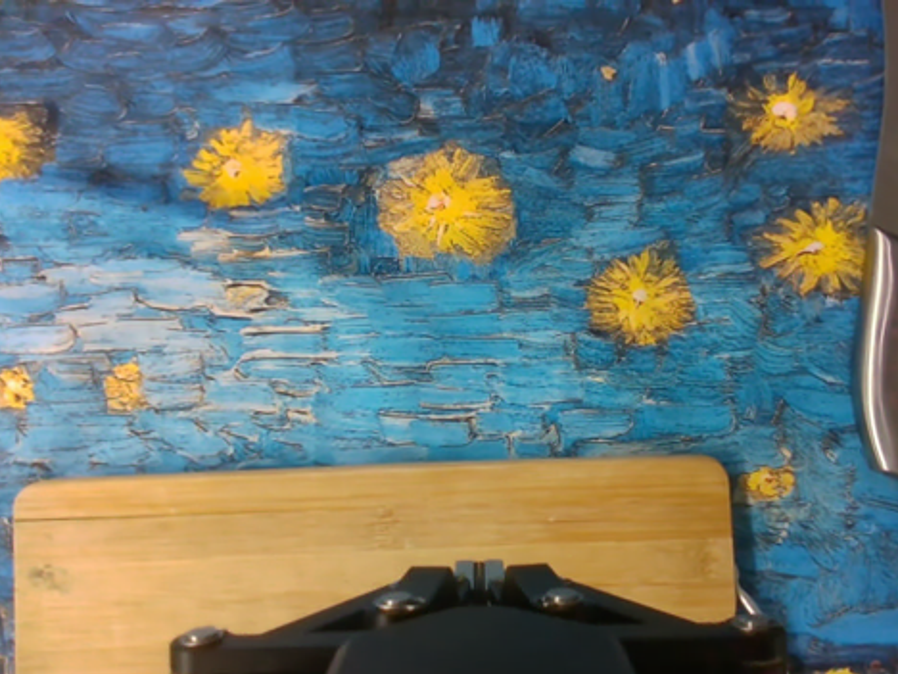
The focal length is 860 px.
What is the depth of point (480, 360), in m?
0.429
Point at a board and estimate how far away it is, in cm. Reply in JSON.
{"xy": [156, 555], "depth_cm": 40.6}
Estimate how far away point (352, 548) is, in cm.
40.8
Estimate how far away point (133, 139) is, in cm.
43.1
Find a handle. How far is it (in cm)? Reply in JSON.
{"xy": [889, 367], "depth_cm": 41.8}
